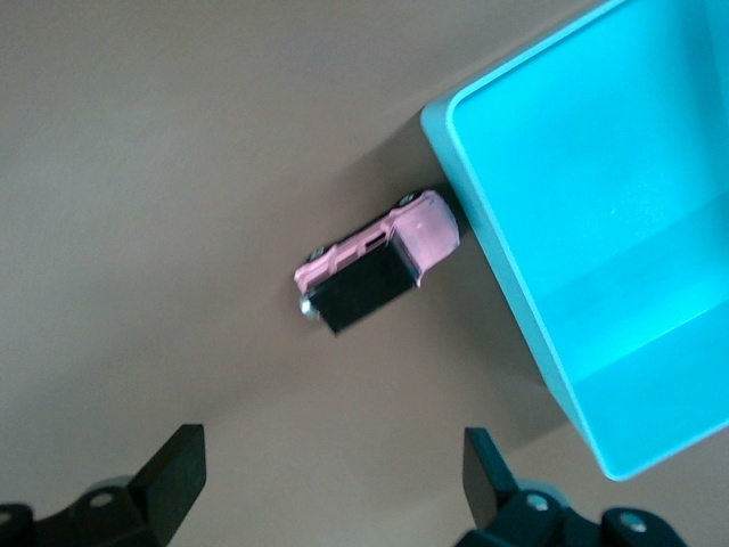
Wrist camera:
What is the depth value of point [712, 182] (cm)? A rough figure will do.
38 cm
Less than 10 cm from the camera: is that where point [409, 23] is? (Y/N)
N
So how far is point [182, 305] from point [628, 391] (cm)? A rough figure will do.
40 cm
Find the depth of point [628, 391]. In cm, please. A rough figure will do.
40 cm
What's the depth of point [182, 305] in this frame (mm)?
351 mm
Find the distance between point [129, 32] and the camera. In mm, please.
282 mm
